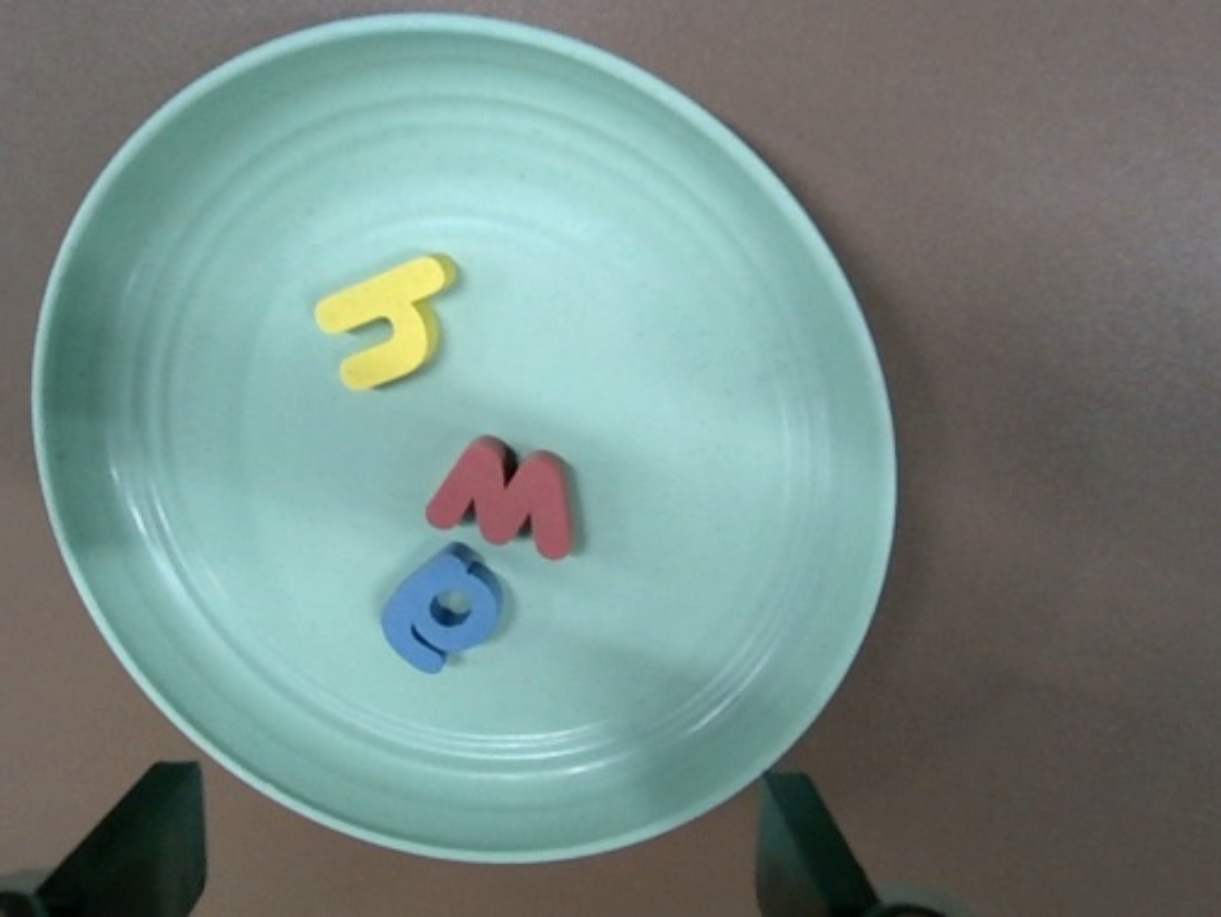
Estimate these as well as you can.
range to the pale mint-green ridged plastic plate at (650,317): 21 centimetres
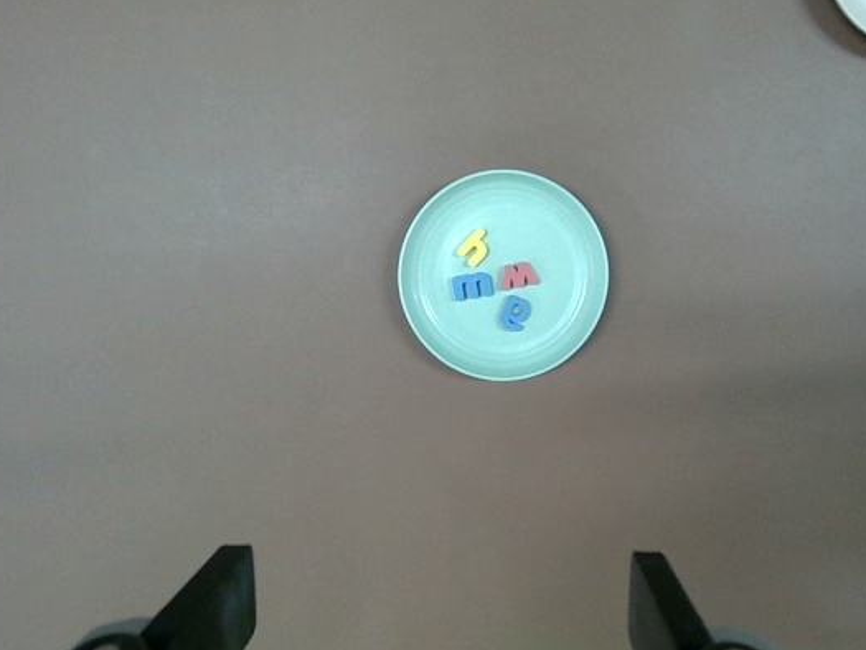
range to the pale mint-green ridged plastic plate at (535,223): 62 centimetres
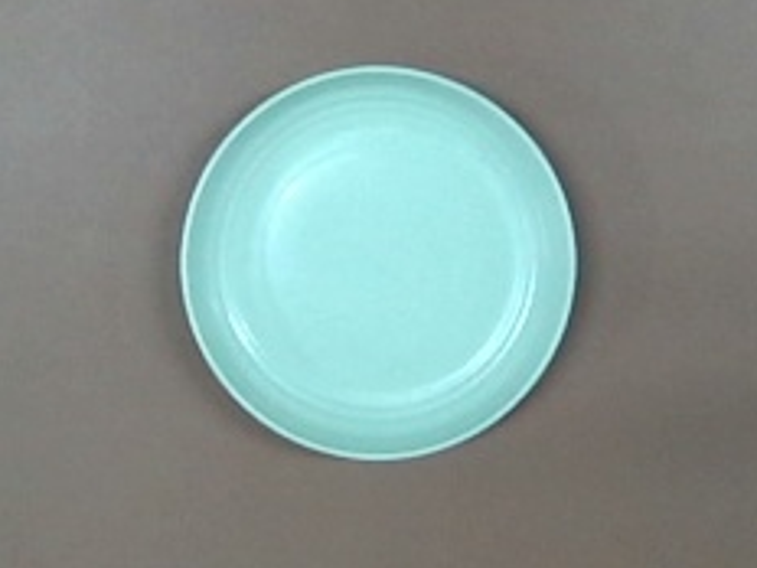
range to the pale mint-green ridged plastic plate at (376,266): 66 centimetres
